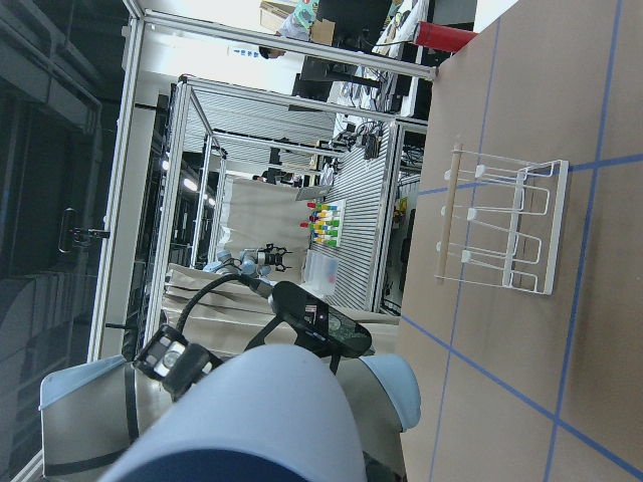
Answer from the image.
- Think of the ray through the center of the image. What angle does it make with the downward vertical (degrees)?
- 83°
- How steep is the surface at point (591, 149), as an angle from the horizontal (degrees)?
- 0°
